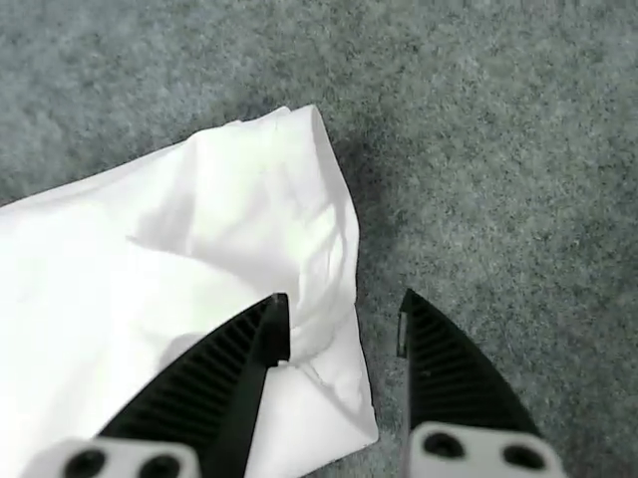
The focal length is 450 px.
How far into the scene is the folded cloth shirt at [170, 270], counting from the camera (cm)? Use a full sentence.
From the viewpoint of this photo, the folded cloth shirt at [170, 270] is 17.4 cm away.

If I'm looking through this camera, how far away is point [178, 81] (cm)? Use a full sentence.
Point [178, 81] is at a depth of 19.2 cm.

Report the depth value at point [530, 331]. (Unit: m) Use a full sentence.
The camera sees point [530, 331] at a depth of 0.197 m.

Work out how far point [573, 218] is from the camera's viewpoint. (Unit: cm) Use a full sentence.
The depth of point [573, 218] is 20.2 cm.

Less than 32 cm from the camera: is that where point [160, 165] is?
yes

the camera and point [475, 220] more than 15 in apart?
no

